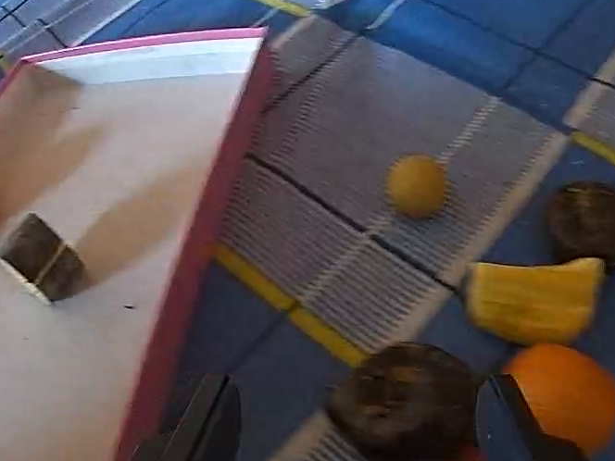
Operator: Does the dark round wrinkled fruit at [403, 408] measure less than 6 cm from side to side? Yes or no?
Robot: Yes
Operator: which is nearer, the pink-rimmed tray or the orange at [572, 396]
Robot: orange
